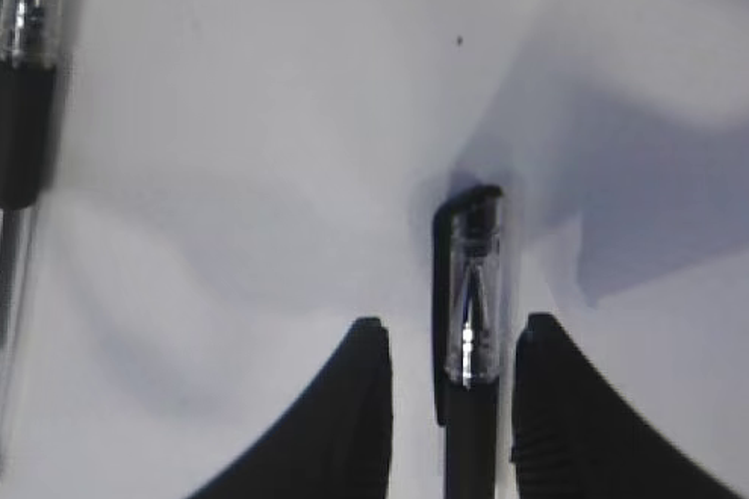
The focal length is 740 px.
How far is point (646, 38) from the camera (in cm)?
11.9
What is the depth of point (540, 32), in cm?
12.2
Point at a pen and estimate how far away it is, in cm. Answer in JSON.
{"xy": [469, 271], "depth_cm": 13.6}
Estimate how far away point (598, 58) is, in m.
0.122
